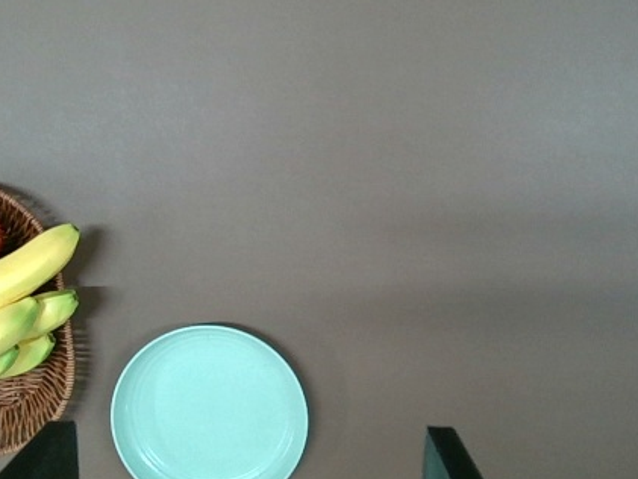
Prompt: how far apart the surface at column 440, row 399 and the surface at column 61, row 8
A: 54.4 cm
B: 28.4 cm
C: 104.2 cm
Response: A: 54.4 cm

Prompt: Please give distance of the surface at column 241, row 281 from the surface at column 537, row 297.
A: 61.3 cm
B: 30.0 cm
C: 42.9 cm
Response: B: 30.0 cm

Prompt: Check whether the distance from the camera to the surface at column 537, row 297 is below 100 cm.
A: Yes
B: No
Response: A: Yes

Prompt: Range to the surface at column 61, row 8?
A: 95.8 cm
B: 55.2 cm
Response: B: 55.2 cm

Prompt: How far would I have to move to get from the surface at column 599, row 99 to the surface at column 428, row 234 in a straight line?
A: 30.4 cm
B: 21.0 cm
Response: B: 21.0 cm

